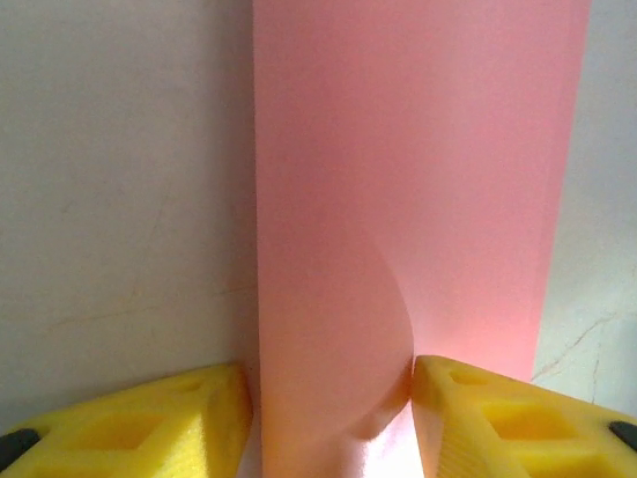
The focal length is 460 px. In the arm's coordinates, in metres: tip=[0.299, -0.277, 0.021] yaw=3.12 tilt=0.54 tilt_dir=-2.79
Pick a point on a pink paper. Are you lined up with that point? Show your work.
Pink paper: at (419, 54)
Spot straight below the gripper: (320, 379)
Offset right in the image ≈ 0.023 m
Offset up in the image ≈ 0.064 m
Image right, in the arm's axes = (cos(yaw), sin(yaw)) = (cos(3.12), sin(3.12)) = (-1.000, 0.022)
Image up, in the arm's axes = (-sin(yaw), cos(yaw)) = (-0.022, -1.000)
Move = offset right × image right + offset up × image up = 0.023 × (-1.000, 0.022) + 0.064 × (-0.022, -1.000) = (-0.024, -0.063) m
Target = tip + move = (0.299, -0.277) + (-0.024, -0.063) = (0.275, -0.340) m
Distance to move = √((-0.024)² + (-0.063)²) = 0.067 m
Lined up (within 0.02 m)? 0.067 ≥ 0.02, so no
